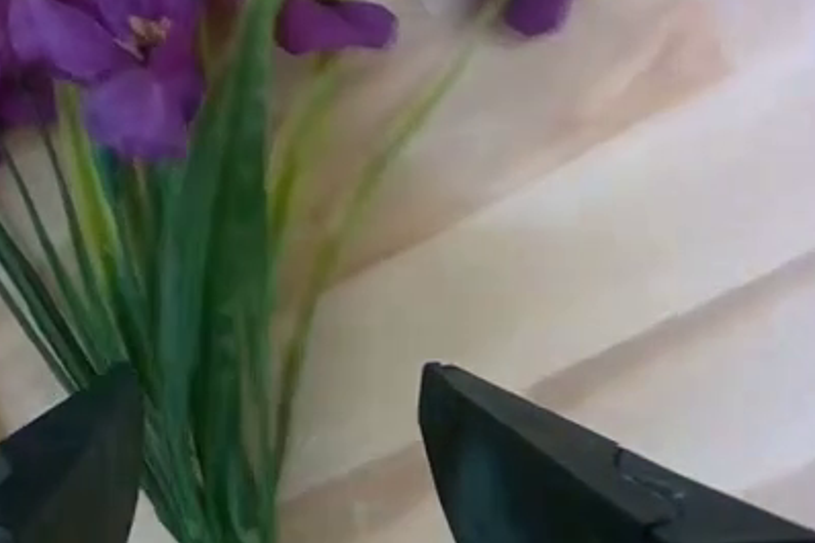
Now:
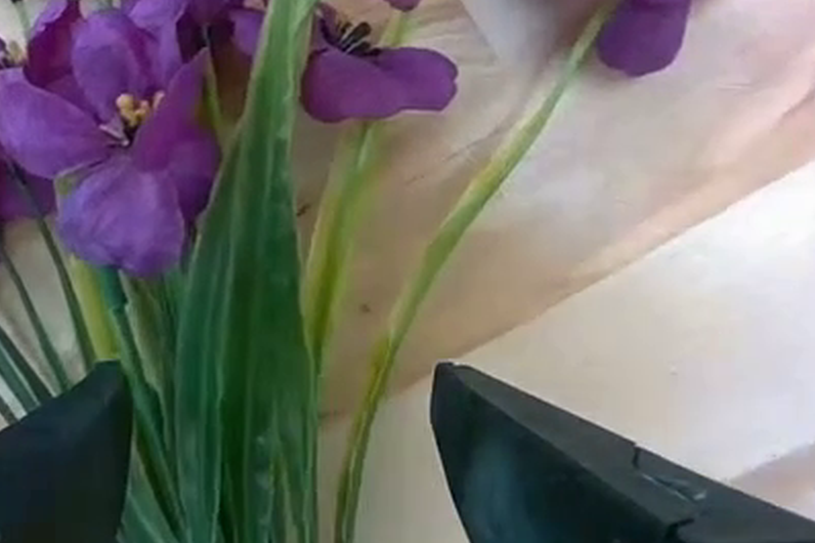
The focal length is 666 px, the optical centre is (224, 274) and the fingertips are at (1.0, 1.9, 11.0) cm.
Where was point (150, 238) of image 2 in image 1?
[155, 133]
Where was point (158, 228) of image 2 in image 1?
[163, 125]
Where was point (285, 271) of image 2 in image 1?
[256, 168]
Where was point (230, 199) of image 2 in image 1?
[215, 117]
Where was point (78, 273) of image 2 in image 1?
[75, 174]
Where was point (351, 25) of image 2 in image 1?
out of view
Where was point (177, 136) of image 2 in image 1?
[180, 55]
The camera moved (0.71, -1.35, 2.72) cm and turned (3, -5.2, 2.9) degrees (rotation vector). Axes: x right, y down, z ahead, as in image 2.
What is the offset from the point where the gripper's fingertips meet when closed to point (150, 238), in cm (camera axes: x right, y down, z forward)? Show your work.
Match in image 1: (155, 133)
Lens distortion: small
Without the rotation = (155, 133) rotated by (-3, 5.2, -2.9) degrees = (210, 172)
Shift in y = 172 - 238 = -66 px
Pixels from centre = 172 - 274 = -102 px
Depth = (focal length · move down - pixels from centre · move ahead) / shift = (666 · (-1.35) - (-102) · 2.72) / (-66) = (-899.1 - (-277.44)) / (-66) = -621.66 / (-66) = 9.4 cm
Right of the camera = (x - centre x) · depth / focal length = (150 - 224) · 9.4 / 666 = -1.0 cm
Down from the camera = (y - centre y) · depth / focal length = (238 - 274) · 9.4 / 666 = -0.5 cm
From the fingertips = (right, down, depth) - fingertips = (-1.0, -0.5, 9.4) - (1.0, 1.9, 11.0) = (-2.0, -2.4, -1.6) cm
Between the fingers? no
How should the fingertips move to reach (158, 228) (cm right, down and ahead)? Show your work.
Match in image 1: (163, 125)
Lens distortion: small
Without the rotation = (163, 125) rotated by (-3, 5.2, -2.9) degrees = (217, 164)
Shift in y = 164 - 228 = -64 px
Pixels from centre = 164 - 274 = -110 px
Depth = (focal length · move down - pixels from centre · move ahead) / shift = (666 · (-1.35) - (-110) · 2.72) / (-64) = (-899.1 - (-299.2)) / (-64) = -599.9 / (-64) = 9.4 cm
Right of the camera = (x - centre x) · depth / focal length = (158 - 224) · 9.4 / 666 = -0.9 cm
Down from the camera = (y - centre y) · depth / focal length = (228 - 274) · 9.4 / 666 = -0.6 cm
From the fingertips = (right, down, depth) - fingertips = (-0.9, -0.6, 9.4) - (1.0, 1.9, 11.0) = (-1.9, -2.5, -1.6) cm
Between the fingers? no
